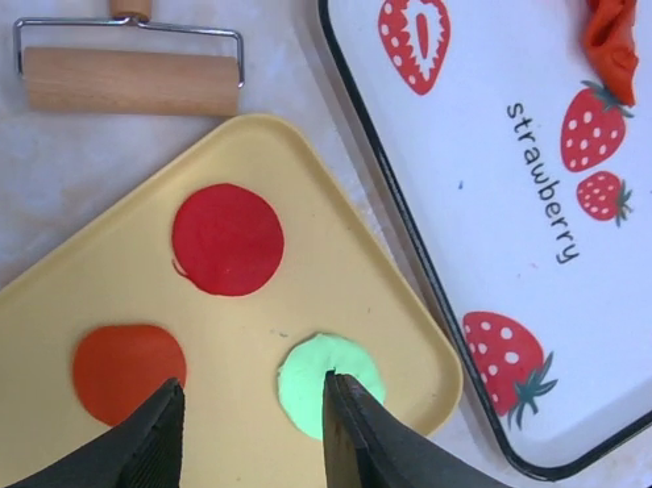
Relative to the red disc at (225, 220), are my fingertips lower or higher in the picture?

Lower

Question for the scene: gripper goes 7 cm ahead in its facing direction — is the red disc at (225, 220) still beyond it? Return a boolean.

True

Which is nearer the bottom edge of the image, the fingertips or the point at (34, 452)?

The point at (34, 452)

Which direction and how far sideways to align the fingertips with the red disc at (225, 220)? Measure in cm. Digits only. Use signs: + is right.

-2.0

